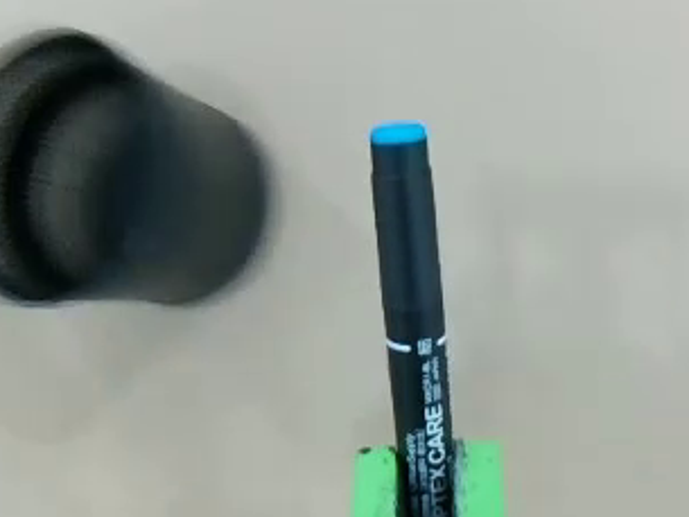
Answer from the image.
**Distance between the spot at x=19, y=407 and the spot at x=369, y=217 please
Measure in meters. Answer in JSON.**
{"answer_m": 0.173}

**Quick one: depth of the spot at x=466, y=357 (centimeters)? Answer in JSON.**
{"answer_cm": 29.7}

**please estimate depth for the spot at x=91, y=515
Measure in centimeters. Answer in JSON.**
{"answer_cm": 32.6}

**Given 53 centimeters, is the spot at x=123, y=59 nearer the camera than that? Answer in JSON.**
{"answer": true}

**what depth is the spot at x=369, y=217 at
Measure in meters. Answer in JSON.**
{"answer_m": 0.307}

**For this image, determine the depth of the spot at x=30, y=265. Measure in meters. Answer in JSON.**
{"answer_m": 0.253}

